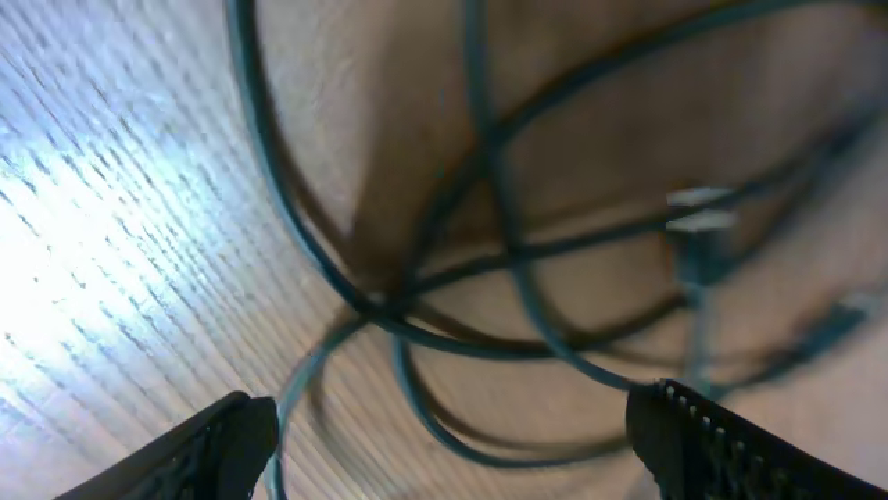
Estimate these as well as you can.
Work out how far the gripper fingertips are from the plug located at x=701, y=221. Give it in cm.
It measures 10.9 cm.
